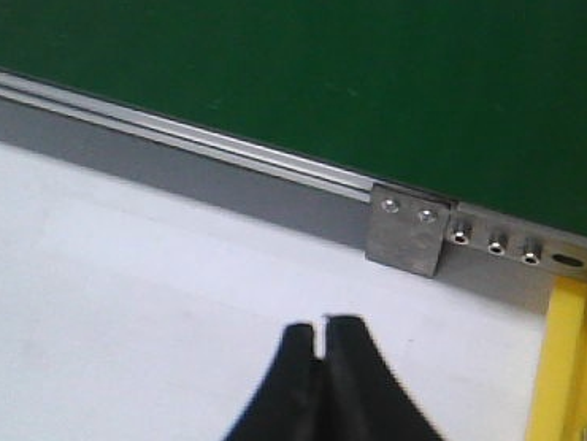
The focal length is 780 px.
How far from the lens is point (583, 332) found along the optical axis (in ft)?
1.07

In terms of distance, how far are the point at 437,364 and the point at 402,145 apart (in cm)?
10.2

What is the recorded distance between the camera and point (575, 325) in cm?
32.4

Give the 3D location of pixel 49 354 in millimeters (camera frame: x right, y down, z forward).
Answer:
(-109, 59, 360)

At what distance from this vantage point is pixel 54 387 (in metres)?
0.35

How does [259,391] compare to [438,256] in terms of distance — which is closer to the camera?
[259,391]

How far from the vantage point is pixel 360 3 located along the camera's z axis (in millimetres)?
357

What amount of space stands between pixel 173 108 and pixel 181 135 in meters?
0.01

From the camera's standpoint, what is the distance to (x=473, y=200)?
0.31 m

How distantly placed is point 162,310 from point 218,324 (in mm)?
27

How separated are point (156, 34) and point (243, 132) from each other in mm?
68

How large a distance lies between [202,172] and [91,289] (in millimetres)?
79

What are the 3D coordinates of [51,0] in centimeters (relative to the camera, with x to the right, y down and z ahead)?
(-11.3, -10.2, 36.3)

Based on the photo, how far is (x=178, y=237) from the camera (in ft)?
1.26

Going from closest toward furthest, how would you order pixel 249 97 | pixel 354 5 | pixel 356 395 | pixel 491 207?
pixel 356 395
pixel 491 207
pixel 249 97
pixel 354 5

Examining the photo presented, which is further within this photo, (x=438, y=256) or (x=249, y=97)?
(x=438, y=256)

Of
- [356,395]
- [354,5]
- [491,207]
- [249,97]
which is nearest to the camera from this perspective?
[356,395]

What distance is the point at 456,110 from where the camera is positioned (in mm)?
329

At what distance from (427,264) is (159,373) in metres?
0.13

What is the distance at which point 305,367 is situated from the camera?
0.319 feet

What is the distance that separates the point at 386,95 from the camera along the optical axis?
333 mm

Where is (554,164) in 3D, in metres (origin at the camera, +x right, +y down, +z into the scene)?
(0.106, -0.023, 0.315)
